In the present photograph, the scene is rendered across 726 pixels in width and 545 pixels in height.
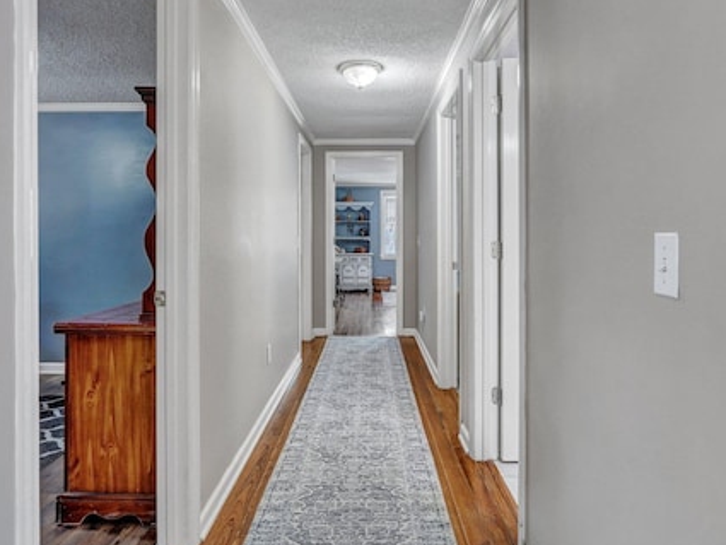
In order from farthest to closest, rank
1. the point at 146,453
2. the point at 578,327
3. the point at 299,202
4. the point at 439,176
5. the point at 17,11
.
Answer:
the point at 299,202, the point at 439,176, the point at 146,453, the point at 578,327, the point at 17,11

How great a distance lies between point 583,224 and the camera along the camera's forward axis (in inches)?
53.3

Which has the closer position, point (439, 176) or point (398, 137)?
point (439, 176)

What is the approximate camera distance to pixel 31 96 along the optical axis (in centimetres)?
105

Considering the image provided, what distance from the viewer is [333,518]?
2255 mm

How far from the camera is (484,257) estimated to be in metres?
2.78

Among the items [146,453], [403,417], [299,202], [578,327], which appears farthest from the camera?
[299,202]

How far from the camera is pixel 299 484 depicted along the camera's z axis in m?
2.57

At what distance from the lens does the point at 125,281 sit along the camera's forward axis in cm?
477

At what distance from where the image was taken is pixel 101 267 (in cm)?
474

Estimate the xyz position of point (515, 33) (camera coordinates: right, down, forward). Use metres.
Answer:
(0.67, -1.06, 2.38)

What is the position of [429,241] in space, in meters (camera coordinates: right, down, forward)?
(0.60, -0.28, 4.95)

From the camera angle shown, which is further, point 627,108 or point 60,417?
point 60,417

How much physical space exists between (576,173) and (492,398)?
1.67 meters

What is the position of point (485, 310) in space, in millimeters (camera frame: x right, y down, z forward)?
(621, 185, 2802)

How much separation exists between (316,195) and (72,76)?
2.91 m

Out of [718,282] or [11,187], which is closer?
[718,282]

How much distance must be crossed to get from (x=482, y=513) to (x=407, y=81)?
109 inches

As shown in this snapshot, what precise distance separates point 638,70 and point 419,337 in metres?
4.85

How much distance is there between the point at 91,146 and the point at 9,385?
165 inches

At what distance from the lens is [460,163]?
323 centimetres

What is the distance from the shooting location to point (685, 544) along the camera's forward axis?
0.94 meters

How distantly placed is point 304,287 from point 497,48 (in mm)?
3839
